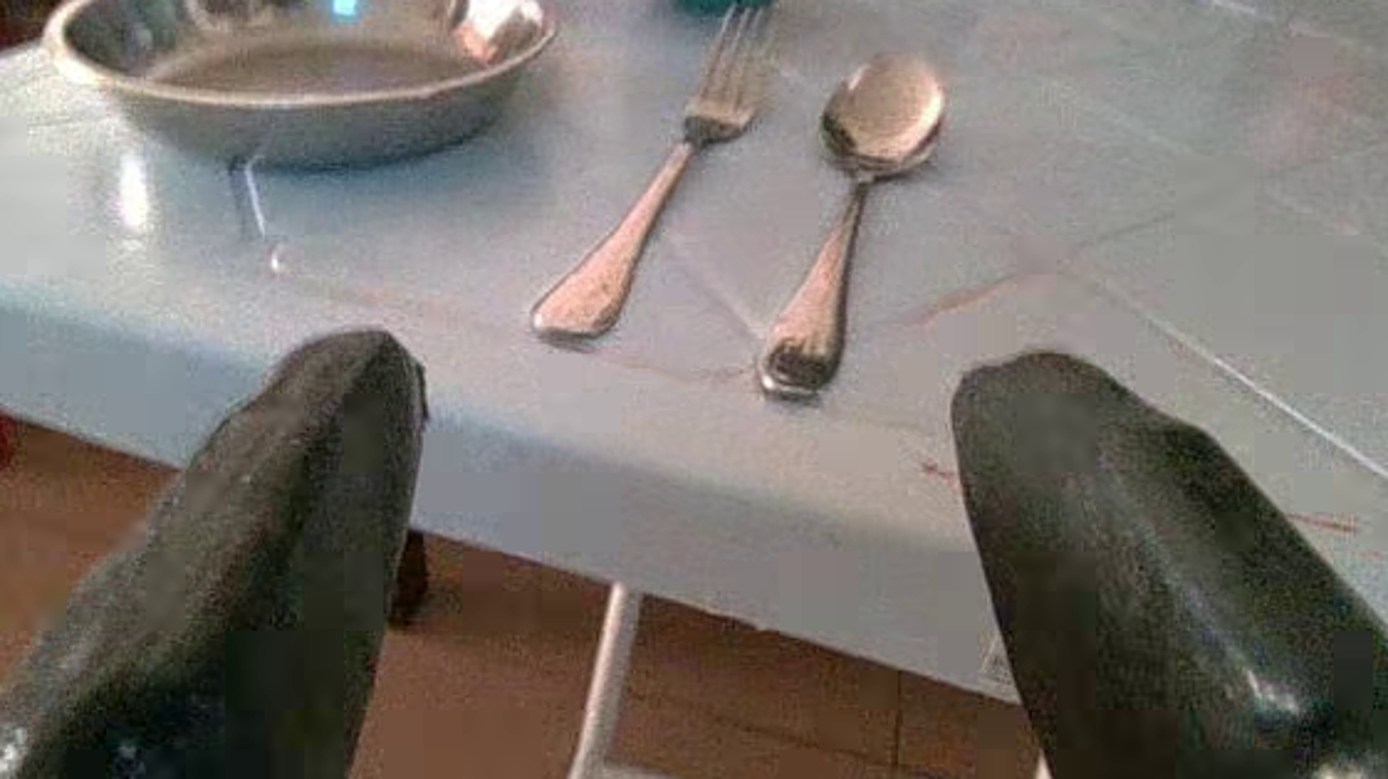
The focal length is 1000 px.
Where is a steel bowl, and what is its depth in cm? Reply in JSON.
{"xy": [265, 58], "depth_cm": 36.0}
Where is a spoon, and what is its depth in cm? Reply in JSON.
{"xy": [886, 107], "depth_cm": 33.6}
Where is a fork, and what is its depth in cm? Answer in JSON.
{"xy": [585, 302], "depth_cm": 24.8}
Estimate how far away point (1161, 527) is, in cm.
6.7
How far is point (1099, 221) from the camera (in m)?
0.31
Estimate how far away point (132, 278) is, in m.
0.24
